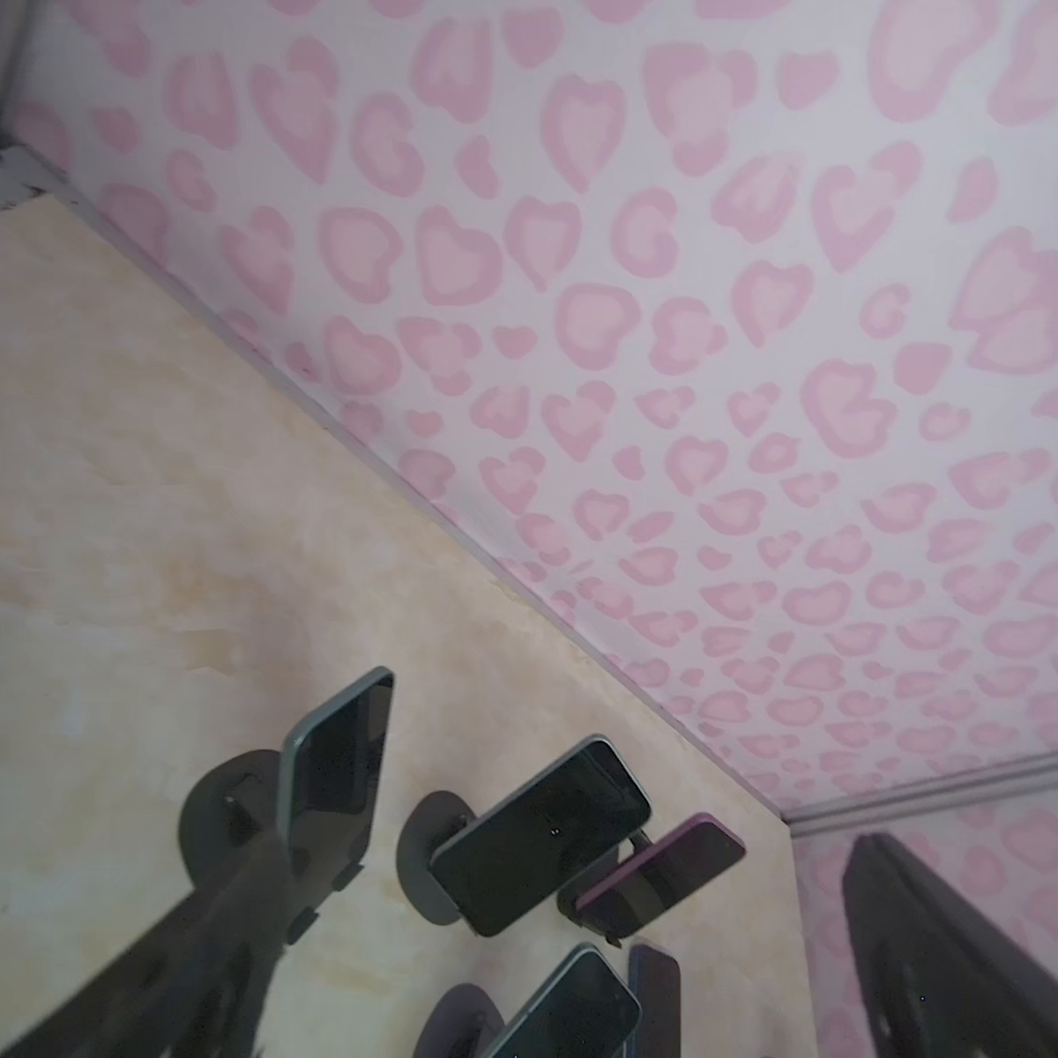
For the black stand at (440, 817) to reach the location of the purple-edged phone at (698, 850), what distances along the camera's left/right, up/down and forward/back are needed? right 0.211 m; down 0.037 m; forward 0.023 m
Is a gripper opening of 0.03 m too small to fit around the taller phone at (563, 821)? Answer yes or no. yes
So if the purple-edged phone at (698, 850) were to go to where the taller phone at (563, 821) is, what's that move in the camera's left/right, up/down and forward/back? left 0.112 m; up 0.065 m; back 0.091 m
